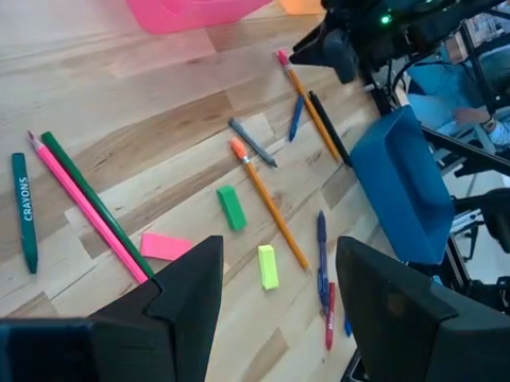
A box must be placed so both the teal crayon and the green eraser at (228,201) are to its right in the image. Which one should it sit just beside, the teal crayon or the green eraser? The teal crayon.
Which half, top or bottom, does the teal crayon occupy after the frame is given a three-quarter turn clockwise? Bottom.
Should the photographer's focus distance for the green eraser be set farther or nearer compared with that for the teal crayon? Farther.
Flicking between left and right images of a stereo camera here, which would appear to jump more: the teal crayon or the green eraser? The teal crayon.
